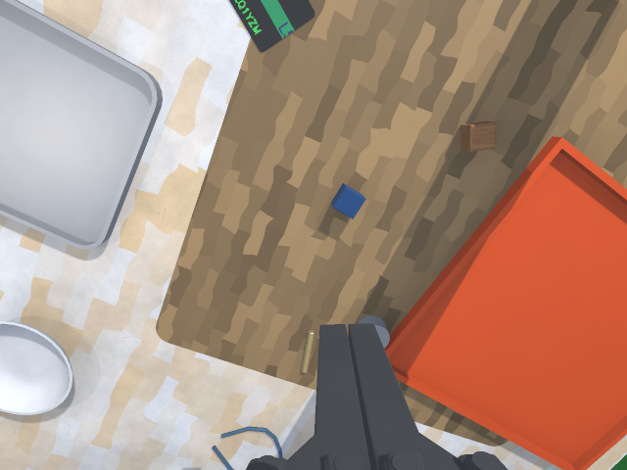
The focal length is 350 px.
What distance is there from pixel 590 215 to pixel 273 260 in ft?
1.028

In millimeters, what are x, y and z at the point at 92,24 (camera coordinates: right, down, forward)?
(-178, -169, 282)

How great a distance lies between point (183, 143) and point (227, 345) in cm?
21.2

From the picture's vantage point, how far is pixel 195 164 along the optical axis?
318 mm

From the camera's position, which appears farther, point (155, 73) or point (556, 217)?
point (556, 217)

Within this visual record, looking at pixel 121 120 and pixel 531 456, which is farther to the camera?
pixel 531 456

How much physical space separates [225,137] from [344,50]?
125mm

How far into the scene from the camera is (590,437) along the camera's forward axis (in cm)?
43.2

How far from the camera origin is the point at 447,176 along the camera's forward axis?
0.329 meters

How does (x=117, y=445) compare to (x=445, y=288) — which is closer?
(x=445, y=288)

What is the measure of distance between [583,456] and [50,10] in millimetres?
729

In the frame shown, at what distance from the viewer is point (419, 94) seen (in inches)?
12.05

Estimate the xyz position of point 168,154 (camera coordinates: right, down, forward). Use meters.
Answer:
(-0.131, -0.073, 0.315)

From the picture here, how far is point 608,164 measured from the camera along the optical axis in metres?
0.331

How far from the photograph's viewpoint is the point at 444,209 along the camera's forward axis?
339 millimetres

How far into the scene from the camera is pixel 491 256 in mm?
352

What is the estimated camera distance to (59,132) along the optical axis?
30.3cm
